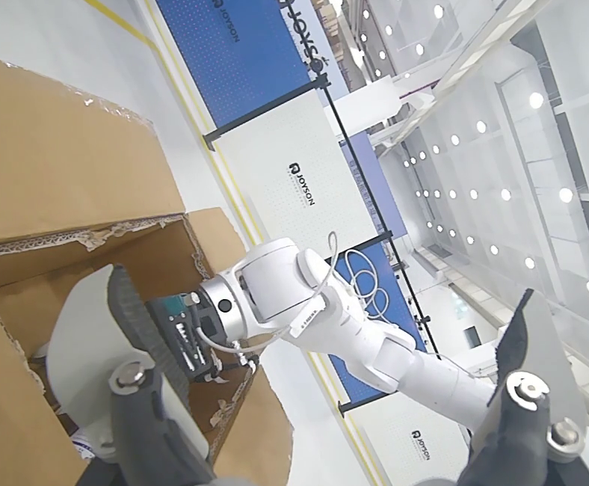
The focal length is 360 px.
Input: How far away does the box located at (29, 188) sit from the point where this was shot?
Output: Looks like 10.2 inches.
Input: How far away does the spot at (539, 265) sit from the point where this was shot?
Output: Looks like 229.1 inches.
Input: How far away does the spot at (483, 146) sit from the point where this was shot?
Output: Looks like 243.3 inches.
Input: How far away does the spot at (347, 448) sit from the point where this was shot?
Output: Looks like 127.1 inches.
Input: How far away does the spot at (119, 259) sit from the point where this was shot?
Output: Looks like 19.9 inches.
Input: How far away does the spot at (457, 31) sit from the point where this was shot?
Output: Looks like 214.2 inches.
